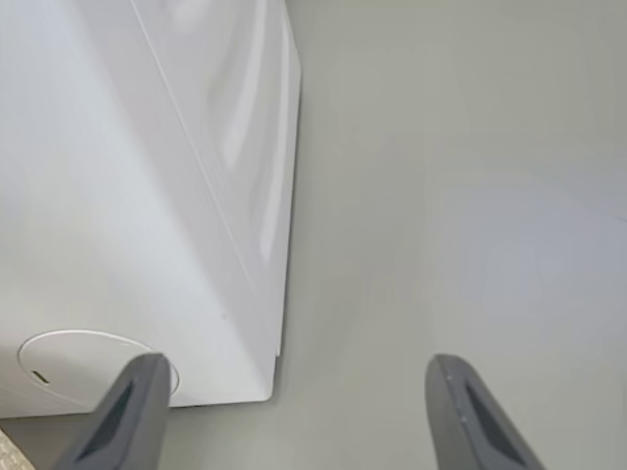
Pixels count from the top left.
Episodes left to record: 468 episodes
How far does the camera sit from the big white front-loading washing machine located at (28, 58) in m? Format: JSON
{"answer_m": 0.252}
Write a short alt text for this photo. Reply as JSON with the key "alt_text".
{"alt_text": "Lower corner of a large white appliance on a plain grey floor, with two dark gripper fingers in the foreground"}
How far is the spot at pixel (435, 283) from me, looking through this camera in m? Format: JSON
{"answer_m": 0.531}
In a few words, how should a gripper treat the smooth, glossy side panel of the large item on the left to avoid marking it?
Touch gently, avoid scraping
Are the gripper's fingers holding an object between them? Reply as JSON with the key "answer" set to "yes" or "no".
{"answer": "no"}
What is the distance between the camera and the spot at pixel (493, 73) in m? Format: JSON
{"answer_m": 0.688}
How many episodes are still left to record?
468 episodes
